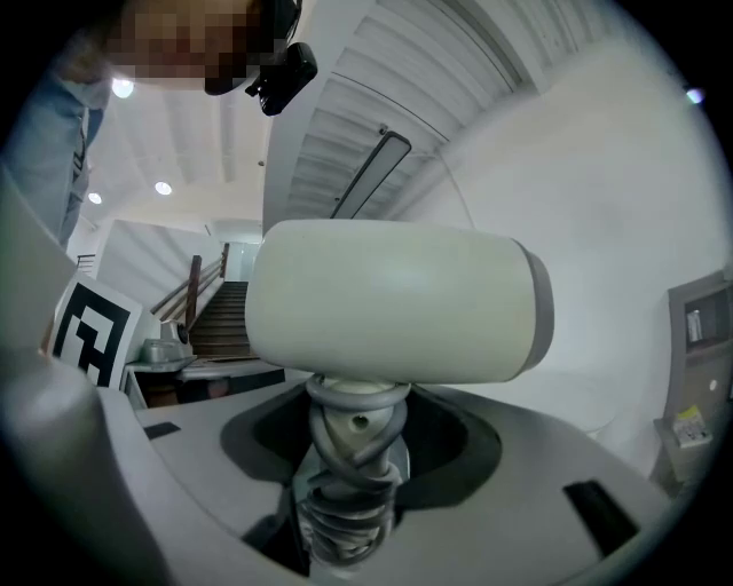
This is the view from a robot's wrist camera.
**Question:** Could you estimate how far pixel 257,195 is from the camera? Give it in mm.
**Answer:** Its depth is about 4906 mm.

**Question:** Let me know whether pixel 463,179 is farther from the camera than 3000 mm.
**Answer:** No

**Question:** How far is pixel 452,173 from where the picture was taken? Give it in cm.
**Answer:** Roughly 117.7 cm from the viewpoint.

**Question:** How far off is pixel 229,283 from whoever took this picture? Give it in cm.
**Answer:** About 422.9 cm from the camera.

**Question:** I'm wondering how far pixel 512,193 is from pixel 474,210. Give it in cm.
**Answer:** It's about 28.5 cm.

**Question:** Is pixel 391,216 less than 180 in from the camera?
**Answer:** Yes

